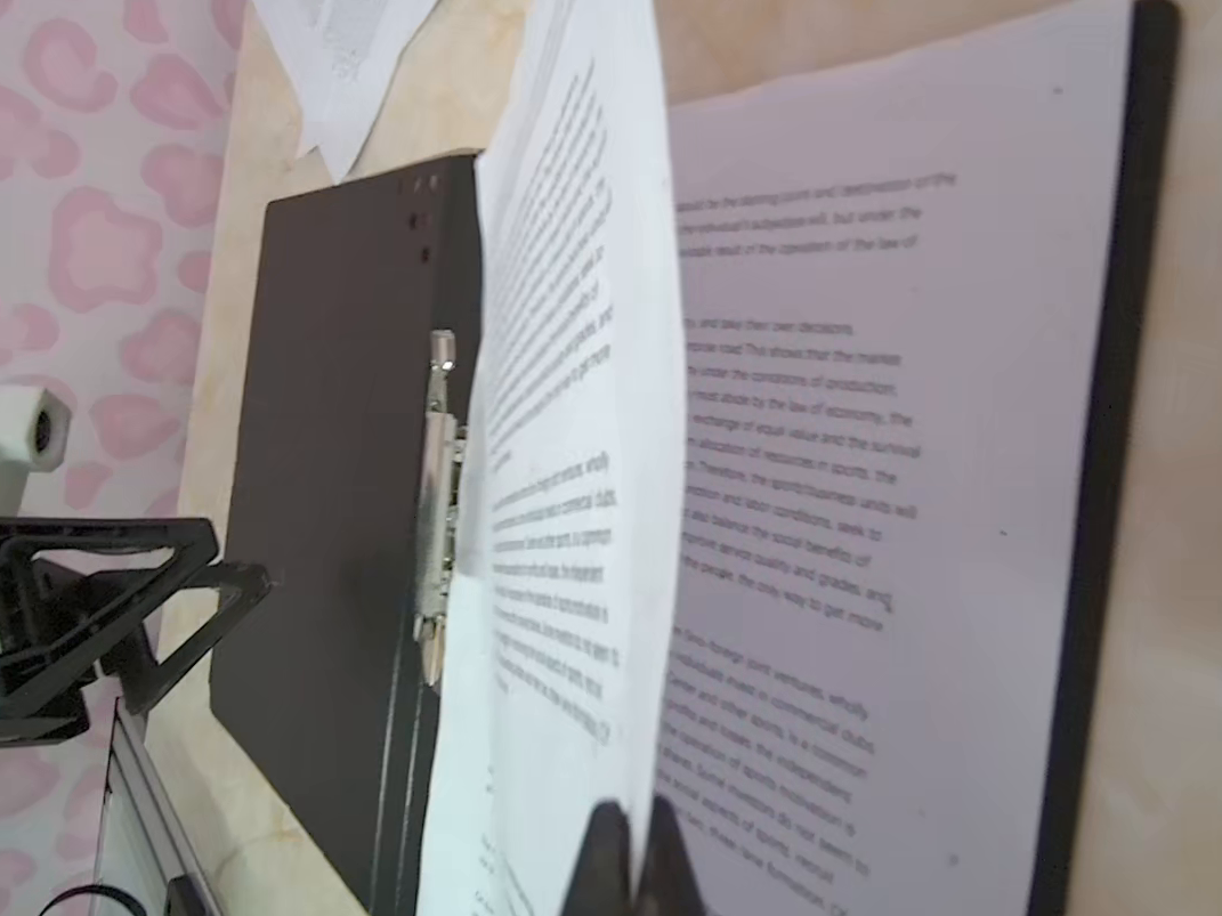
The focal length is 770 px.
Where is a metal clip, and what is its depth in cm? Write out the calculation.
Location: (446, 439)
Edge pixels: (424, 679), (451, 334)
Size in pixels = √((451 − 424)² + (679 − 334)²) = 346 px
Real size ≈ 13.0 cm
Depth = focal length × real size / size in pixels = 770 × 13.0 / 346 = 28.9 cm
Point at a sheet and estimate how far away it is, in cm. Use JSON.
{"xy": [896, 196], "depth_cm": 18.0}
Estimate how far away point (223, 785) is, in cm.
46.4
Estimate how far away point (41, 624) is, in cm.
27.0
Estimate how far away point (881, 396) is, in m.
0.179
